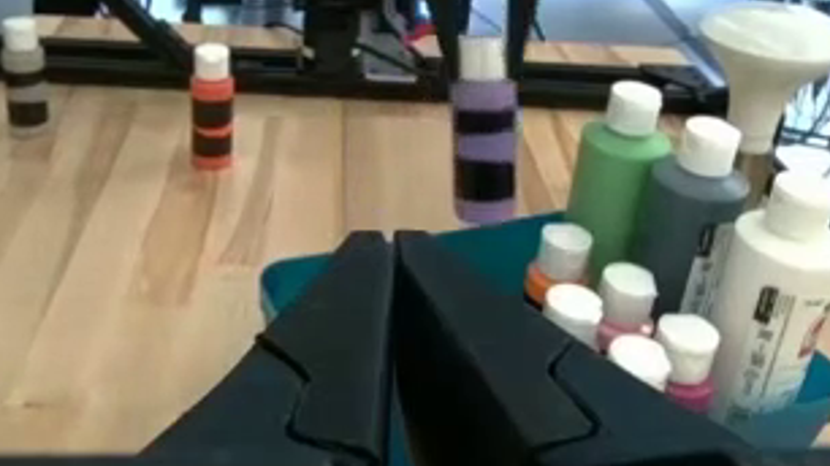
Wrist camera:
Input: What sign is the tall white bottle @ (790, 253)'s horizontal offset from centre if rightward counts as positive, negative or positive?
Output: Positive.
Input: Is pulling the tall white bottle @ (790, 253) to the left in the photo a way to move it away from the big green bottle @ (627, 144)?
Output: No.
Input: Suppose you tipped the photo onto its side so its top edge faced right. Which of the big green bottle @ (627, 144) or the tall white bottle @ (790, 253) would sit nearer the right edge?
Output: The big green bottle.
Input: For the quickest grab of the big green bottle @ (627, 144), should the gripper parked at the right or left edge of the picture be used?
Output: Right.
